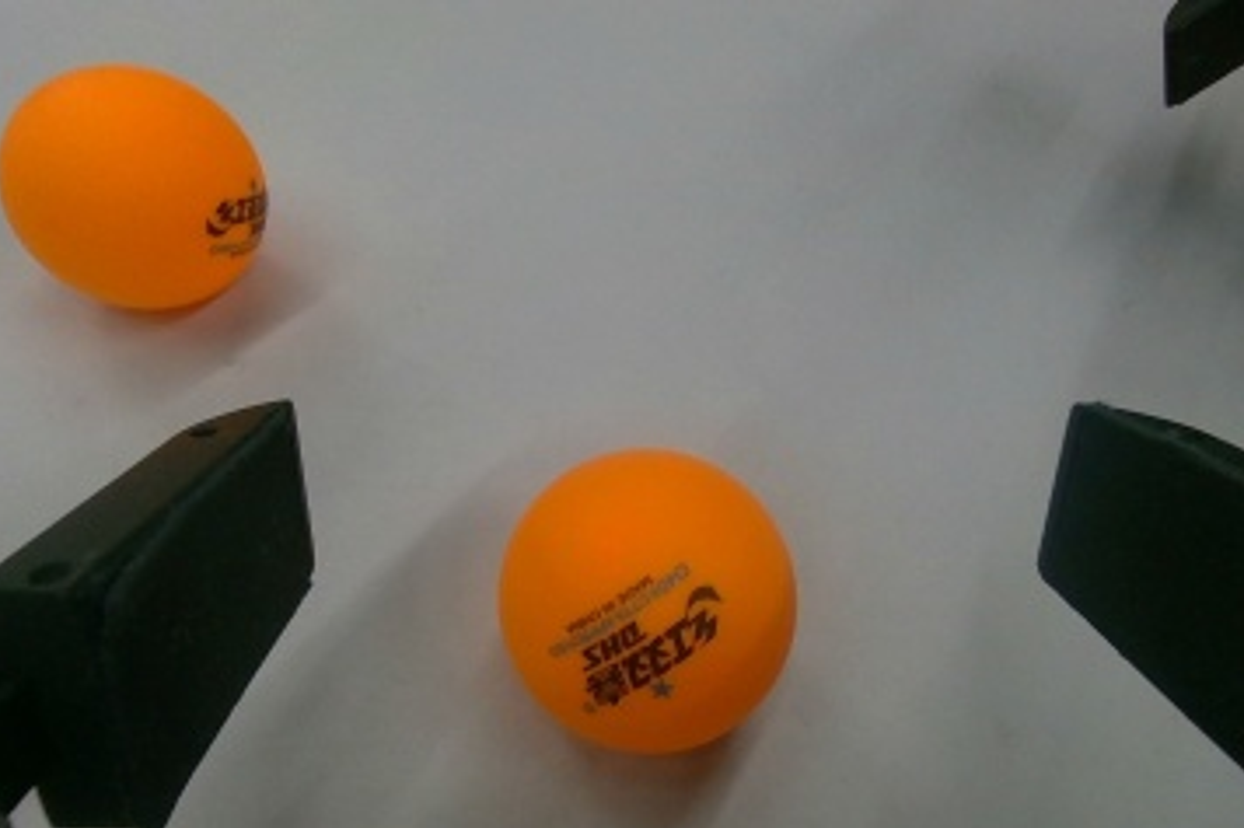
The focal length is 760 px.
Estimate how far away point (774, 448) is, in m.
0.15
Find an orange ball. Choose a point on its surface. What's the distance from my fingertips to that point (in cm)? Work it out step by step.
Where the fingertips would meet: pixel (661, 433), depth ≈ 11.2 cm
Orange ball: pixel (648, 574), depth ≈ 8.6 cm
Forward = object depth − fingertip depth = 8.6 − 11.2 = -2.6 cm
Right of the fingertips ≈ -0.4 cm
Down from the fingertips ≈ 1.6 cm
Total distance = √(forward² + right² + down²) = √((-2.6)² + (-0.4)² + 1.6²) = 3.1 cm
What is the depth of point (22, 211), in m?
0.12
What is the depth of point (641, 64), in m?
0.21
